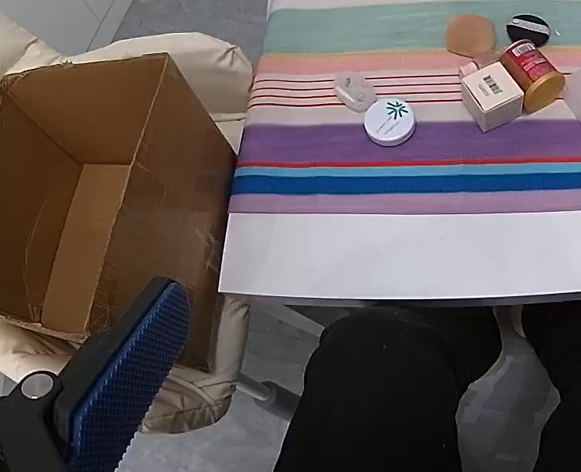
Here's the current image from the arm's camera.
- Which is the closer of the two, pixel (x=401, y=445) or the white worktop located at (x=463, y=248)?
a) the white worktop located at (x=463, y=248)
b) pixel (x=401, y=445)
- b)
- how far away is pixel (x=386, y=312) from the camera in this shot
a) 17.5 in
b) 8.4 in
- a)
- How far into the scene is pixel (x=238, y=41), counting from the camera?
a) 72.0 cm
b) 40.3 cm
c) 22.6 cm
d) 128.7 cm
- d)
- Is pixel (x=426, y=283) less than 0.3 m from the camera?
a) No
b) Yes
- a)
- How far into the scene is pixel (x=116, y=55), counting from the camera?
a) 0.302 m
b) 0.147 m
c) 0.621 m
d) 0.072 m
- c)
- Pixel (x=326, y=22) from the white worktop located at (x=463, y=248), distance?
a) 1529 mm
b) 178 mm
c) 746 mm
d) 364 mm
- d)
